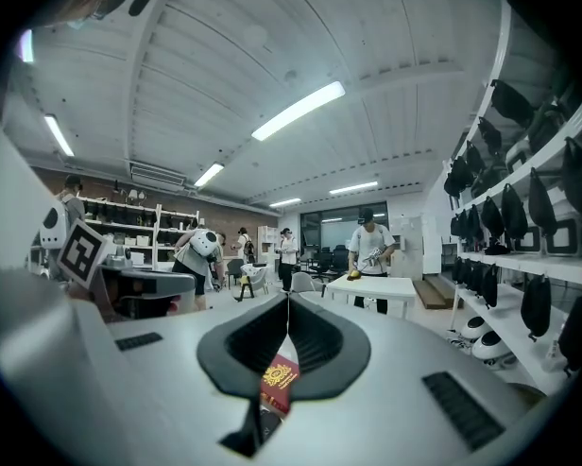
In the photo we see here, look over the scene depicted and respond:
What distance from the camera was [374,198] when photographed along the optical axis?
168.49 inches

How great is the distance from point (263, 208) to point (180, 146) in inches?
139.50

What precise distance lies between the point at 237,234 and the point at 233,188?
1599 mm

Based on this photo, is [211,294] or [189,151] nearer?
[189,151]

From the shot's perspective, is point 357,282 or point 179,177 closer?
point 357,282

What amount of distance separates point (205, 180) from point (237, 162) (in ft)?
2.64

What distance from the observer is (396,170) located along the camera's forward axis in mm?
2864

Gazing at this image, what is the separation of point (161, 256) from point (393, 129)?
532.2 centimetres

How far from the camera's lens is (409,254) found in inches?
129.35

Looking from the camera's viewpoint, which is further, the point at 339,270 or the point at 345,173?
the point at 339,270

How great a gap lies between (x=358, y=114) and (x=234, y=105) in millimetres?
1698

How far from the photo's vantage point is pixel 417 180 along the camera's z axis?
318.2 cm

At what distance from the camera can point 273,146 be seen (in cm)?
229.9

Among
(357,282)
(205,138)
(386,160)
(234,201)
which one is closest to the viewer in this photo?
(357,282)

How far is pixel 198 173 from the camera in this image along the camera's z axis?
3031 mm

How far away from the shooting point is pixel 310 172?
3.28 meters

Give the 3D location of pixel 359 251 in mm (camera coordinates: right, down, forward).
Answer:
(922, 261, 1807)

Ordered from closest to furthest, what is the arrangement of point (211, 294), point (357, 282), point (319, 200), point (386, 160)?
point (357, 282)
point (386, 160)
point (211, 294)
point (319, 200)

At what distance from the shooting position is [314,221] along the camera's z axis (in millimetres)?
5599

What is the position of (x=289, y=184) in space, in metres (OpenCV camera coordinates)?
(-0.041, -1.405, 3.991)

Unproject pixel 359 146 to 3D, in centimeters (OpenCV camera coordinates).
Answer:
(127.5, -157.9, 222.0)

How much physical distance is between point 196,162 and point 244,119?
1.67m

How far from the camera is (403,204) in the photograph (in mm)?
3701
